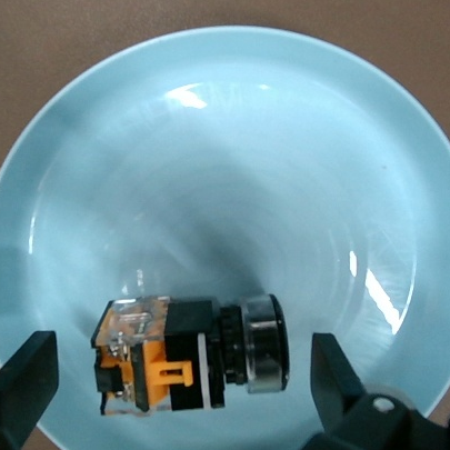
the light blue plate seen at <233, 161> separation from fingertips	77mm
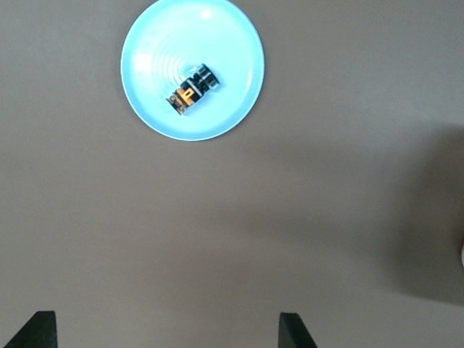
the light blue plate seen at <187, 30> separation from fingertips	423mm
